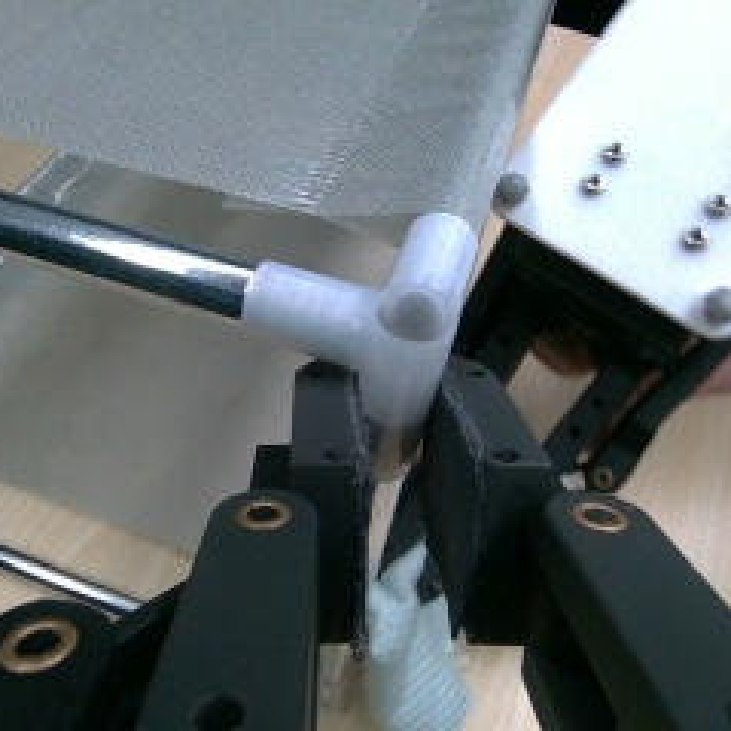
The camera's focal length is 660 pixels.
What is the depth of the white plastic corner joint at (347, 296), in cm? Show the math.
Real size ≈ 2.9 cm
Endpoints: (260, 267), (450, 331)
Apparent size = sqrt((450 - 260)^2 + (331 - 267)^2) = 200 px
Depth = focal length * real size / apparent size = 660 * 2.9 / 200 = 9.6 cm
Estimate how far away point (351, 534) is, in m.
0.08
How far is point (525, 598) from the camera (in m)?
0.08
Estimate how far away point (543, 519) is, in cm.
7.2
